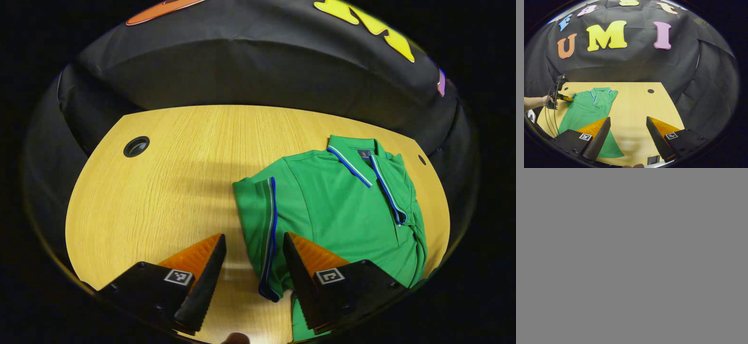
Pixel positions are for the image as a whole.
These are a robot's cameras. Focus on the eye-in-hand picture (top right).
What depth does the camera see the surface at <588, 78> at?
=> 640 millimeters
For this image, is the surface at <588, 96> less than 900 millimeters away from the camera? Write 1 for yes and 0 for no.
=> 1
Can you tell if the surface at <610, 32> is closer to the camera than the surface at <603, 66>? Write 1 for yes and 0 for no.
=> 1
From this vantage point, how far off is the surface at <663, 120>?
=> 358 millimeters
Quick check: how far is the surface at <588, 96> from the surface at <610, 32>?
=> 594 millimeters
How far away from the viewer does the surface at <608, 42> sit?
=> 474 millimeters
